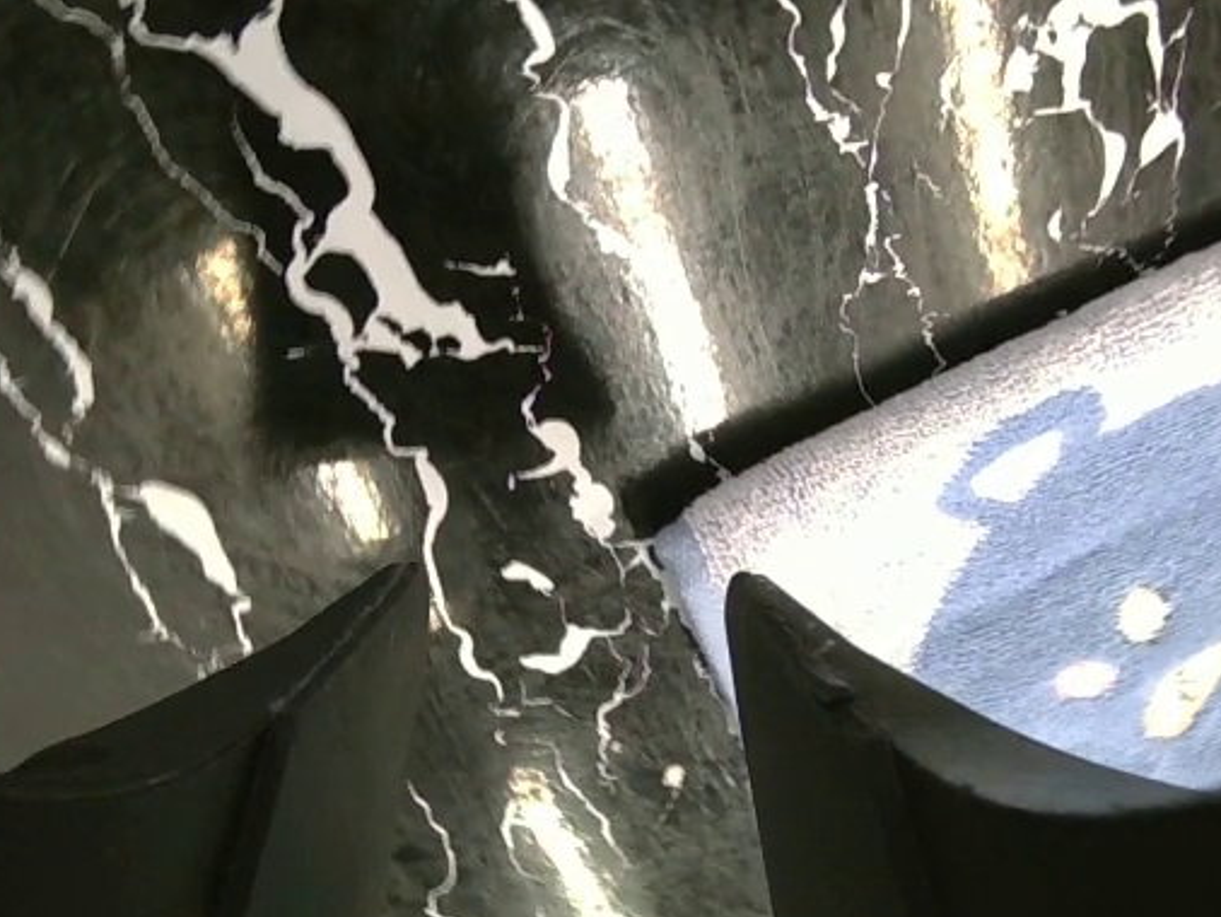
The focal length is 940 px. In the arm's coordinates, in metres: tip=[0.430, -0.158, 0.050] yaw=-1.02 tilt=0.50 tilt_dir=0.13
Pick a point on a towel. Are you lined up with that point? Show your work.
Towel: at (1091, 532)
Spot straight below the gripper: (537, 495)
Error right in the image ≈ 0.121 m
Error up in the image ≈ -0.015 m
Image right, in the arm's axes = (cos(yaw), sin(yaw)) = (cos(-1.02), sin(-1.02)) = (0.523, -0.852)
Image up, in the arm's axes = (-sin(yaw), cos(yaw)) = (0.852, 0.523)
Move = error right × image right + error up × image up = 0.121 × (0.523, -0.852) + (-0.015) × (0.852, 0.523) = (0.051, -0.111) m
New position = tip + move = (0.430, -0.158) + (0.051, -0.111) = (0.481, -0.269) m
Length of the move = √(0.051² + (-0.111)²) = 0.122 m
Lined up (within 0.02 m)? 0.122 ≥ 0.02, so no
